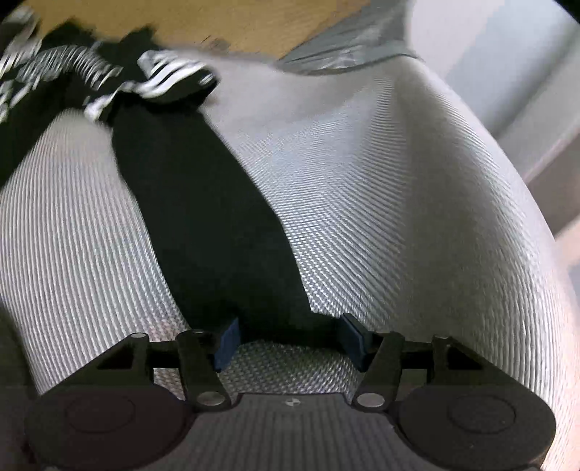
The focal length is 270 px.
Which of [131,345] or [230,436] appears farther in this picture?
[131,345]

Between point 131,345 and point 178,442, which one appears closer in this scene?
point 178,442

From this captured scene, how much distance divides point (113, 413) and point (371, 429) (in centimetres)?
5.6

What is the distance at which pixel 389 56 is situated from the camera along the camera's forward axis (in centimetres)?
31.3

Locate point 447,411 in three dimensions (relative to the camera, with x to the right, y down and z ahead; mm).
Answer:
(35, 35, 46)

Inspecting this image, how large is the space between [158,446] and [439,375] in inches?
2.75

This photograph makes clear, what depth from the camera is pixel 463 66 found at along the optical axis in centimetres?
46.9

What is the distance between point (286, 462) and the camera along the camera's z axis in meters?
0.038

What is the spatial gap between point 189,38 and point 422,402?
55.9 cm

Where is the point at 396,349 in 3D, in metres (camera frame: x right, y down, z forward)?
(0.034, 0.031, 0.080)

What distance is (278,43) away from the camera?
0.372 m

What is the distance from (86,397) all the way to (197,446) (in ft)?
0.105

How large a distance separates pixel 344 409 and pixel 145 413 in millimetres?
44

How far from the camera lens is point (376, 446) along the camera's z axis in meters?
0.040

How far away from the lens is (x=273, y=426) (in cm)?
4.7

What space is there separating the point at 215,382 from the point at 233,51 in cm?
50.9

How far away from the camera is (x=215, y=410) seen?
0.051m

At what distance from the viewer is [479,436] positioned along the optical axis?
36 millimetres

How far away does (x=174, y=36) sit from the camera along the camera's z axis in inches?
13.46

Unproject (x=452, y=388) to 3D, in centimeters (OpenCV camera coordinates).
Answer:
(4.1, 3.4, 5.4)
